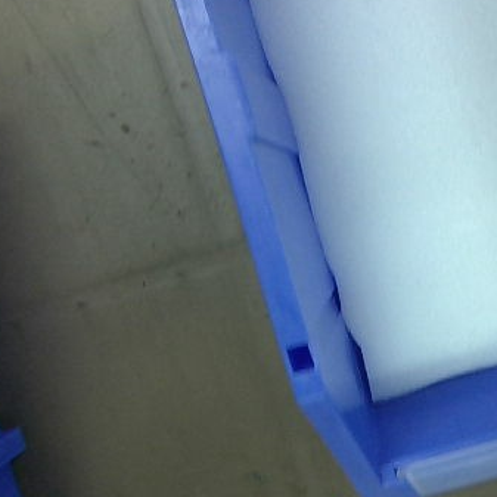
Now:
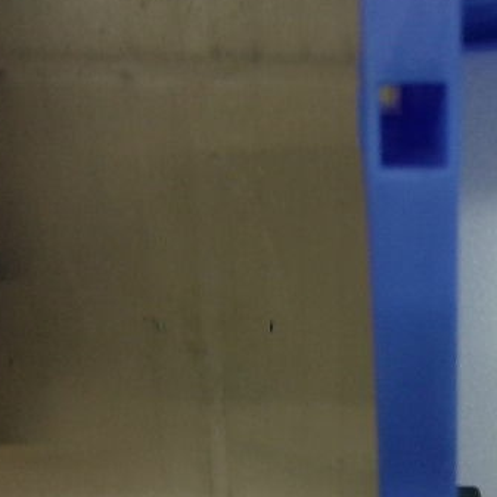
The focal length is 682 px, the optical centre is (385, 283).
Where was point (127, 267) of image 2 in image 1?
[220, 433]
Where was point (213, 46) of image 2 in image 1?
[243, 229]
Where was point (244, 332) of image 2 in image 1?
[334, 460]
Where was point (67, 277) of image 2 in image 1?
[172, 458]
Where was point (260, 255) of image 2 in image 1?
hidden
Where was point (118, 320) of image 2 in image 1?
[224, 483]
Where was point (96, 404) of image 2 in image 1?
out of view
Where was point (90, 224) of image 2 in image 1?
[181, 406]
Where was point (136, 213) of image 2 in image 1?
[216, 384]
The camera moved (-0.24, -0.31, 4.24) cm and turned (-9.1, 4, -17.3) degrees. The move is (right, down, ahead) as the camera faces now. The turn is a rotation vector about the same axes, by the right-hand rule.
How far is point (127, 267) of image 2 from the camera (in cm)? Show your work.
Same point in image 1: (220, 433)
Lens distortion: small
Corrected for the turn = (220, 433) rotated by (9.1, -4, 17.3) degrees = (151, 263)
Parallax in x = 151 - 127 = 24 px
Pixels from centre = 151 - 385 = -234 px
Depth = (focal length * move right - pixels from centre * move ahead) / parallax = (682 * (-0.24) - (-234) * 4.24) / 24 = (-163.68 - (-992.16)) / 24 = 828.48 / 24 = 34.5 cm
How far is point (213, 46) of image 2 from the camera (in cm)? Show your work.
Same point in image 1: (243, 229)
Lens distortion: small
Corrected for the turn = (243, 229) rotated by (9.1, -4, 17.3) degrees = (228, 68)
Parallax in y = 68 - 46 = 22 px
Pixels from centre = 68 - 283 = -215 px
Depth = (focal length * move down - pixels from centre * move ahead) / parallax = (682 * (-0.31) - (-215) * 4.24) / 22 = (-211.42 - (-911.6)) / 22 = 700.18 / 22 = 31.8 cm
